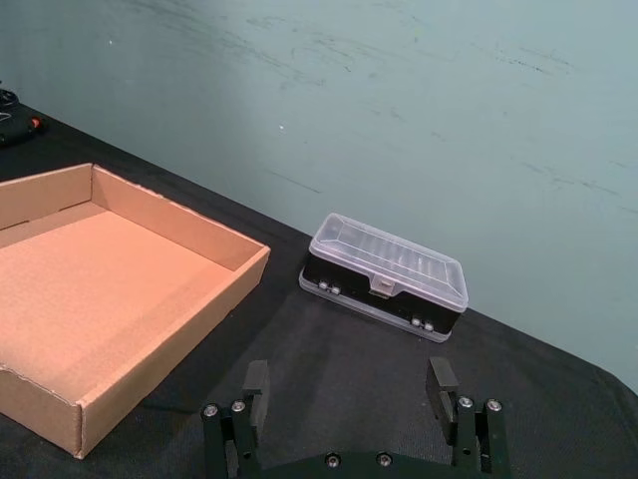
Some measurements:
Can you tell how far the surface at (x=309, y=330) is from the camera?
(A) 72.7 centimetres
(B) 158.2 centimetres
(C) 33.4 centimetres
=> (C) 33.4 centimetres
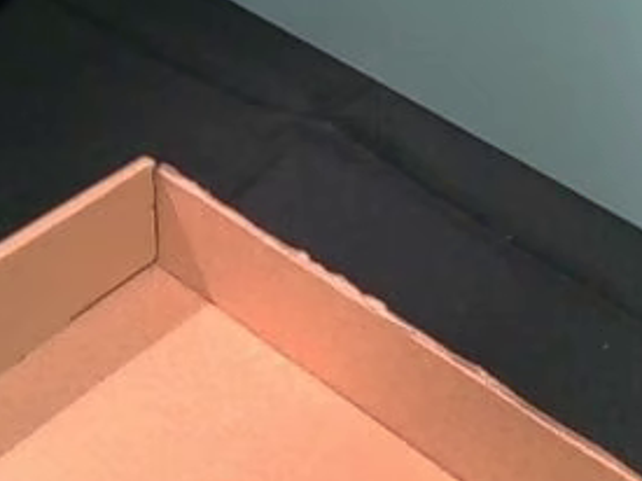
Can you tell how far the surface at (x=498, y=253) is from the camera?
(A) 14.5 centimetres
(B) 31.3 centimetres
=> (B) 31.3 centimetres
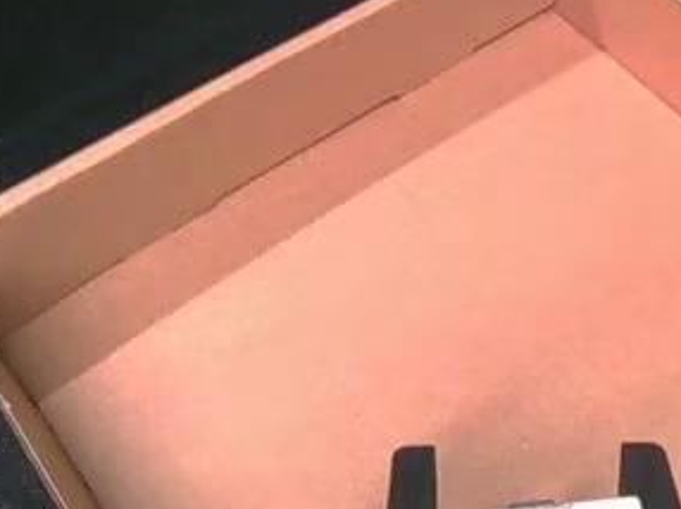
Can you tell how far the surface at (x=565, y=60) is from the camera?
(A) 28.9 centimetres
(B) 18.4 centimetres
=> (A) 28.9 centimetres
